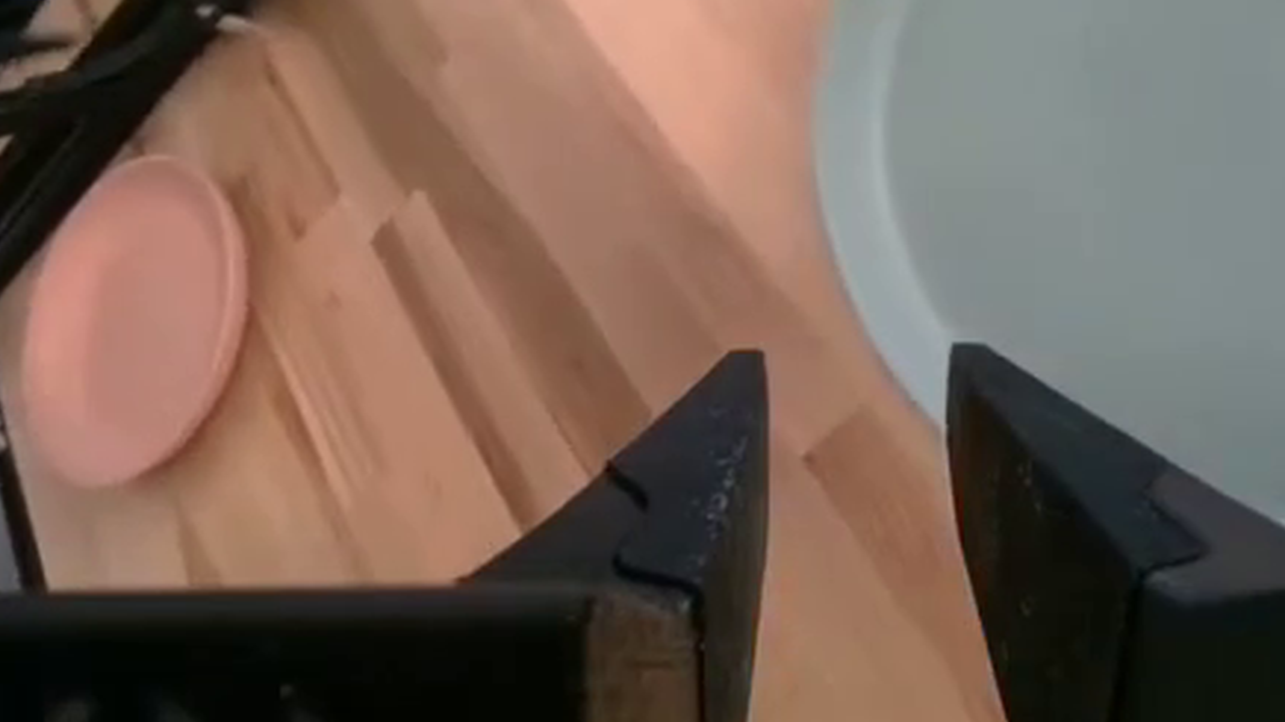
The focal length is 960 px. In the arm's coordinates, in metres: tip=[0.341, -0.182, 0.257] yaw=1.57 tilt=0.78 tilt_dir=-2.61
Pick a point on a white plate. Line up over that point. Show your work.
White plate: pixel (1259, 92)
Spot straight below the gripper: (1139, 475)
Gap right in the image: about 0.049 m
Gap up in the image: about 0.068 m
Image right, in the arm's axes = (cos(yaw), sin(yaw)) = (cos(1.57), sin(1.57)) = (0.001, 1.000)
Image up, in the arm's axes = (-sin(yaw), cos(yaw)) = (-1.000, 0.001)
Move = gap right * image right + gap up * image up = 0.049 * (0.001, 1.000) + 0.068 * (-1.000, 0.001) = (-0.068, 0.049) m
Goal = tip + move = (0.341, -0.182) + (-0.068, 0.049) = (0.273, -0.133) m
Length of the move = sqrt((-0.068)^2 + 0.049^2) = 0.084 m
Already lined up (within 0.02 m)? 0.084 >= 0.02, so no
